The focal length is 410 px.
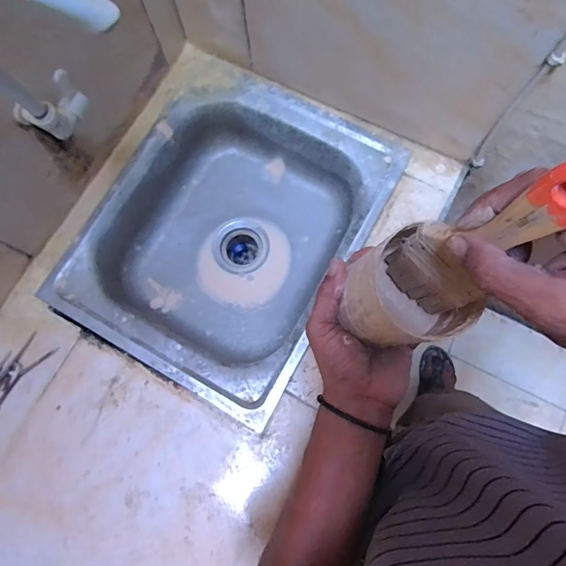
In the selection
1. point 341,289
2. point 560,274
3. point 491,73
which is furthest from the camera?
point 491,73

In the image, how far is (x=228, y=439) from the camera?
592 mm

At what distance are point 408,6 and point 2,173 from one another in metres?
0.547

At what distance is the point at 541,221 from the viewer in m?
0.196

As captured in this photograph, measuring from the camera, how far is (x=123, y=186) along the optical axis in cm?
67.5

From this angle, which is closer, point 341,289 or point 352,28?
point 341,289

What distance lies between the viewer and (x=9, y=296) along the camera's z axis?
642mm

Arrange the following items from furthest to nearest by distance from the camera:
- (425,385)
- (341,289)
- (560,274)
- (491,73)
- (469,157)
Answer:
1. (425,385)
2. (469,157)
3. (491,73)
4. (341,289)
5. (560,274)

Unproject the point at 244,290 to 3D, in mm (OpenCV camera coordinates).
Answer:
(-72, 14, 763)

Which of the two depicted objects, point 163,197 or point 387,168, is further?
point 163,197

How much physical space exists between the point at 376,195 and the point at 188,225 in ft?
1.162

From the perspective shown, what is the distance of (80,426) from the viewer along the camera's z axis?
599mm

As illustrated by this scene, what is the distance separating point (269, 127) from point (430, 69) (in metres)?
0.286

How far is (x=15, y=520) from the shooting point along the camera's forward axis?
22.55 inches

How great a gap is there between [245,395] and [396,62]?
512mm

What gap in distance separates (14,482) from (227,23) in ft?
2.514

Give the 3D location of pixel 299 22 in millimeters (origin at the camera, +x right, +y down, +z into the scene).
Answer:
(23, -368, 578)

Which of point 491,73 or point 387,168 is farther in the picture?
point 387,168

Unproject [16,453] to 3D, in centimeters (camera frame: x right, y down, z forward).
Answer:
(-38.8, 24.7, 59.7)

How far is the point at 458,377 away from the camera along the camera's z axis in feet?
4.422

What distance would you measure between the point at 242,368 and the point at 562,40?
1.819ft

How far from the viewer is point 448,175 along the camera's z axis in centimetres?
67.9

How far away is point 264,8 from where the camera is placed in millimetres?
590
